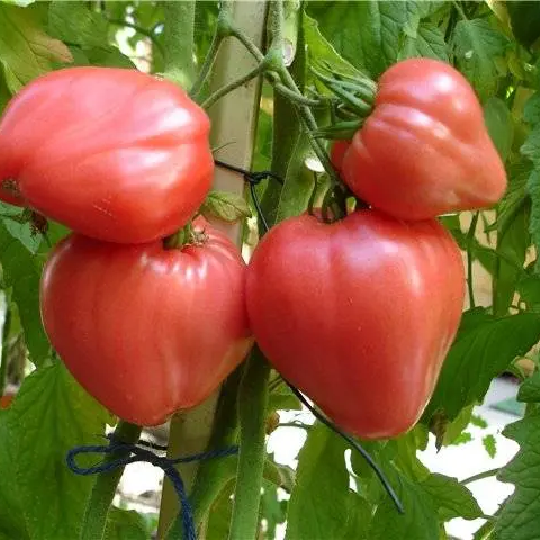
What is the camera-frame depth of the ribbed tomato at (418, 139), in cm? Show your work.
Opposite edges: (331, 157), (500, 157)
Real span parallel to the image plane ≈ 7.1 cm
Span in the image = 500 - 331 = 169 px
Focal length ≈ 840 px
Distance = focal length × real span / span in the image = 840 × 7.1 / 169 = 35.3 cm
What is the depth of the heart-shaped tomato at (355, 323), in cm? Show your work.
Opposite edges: (361, 210), (362, 438)
Real span parallel to the image plane ≈ 9.7 cm
Span in the image = √((362 - 361)² + (438 - 210)²) = 228 px
Distance = focal length × real span / span in the image = 840 × 9.7 / 228 = 35.7 cm
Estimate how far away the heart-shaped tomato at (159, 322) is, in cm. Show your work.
Opposite edges: (41, 318), (247, 318)
Real span parallel to the image plane ≈ 9.1 cm
Span in the image = 247 - 41 = 206 px
Distance = focal length × real span / span in the image = 840 × 9.1 / 206 = 37.1 cm
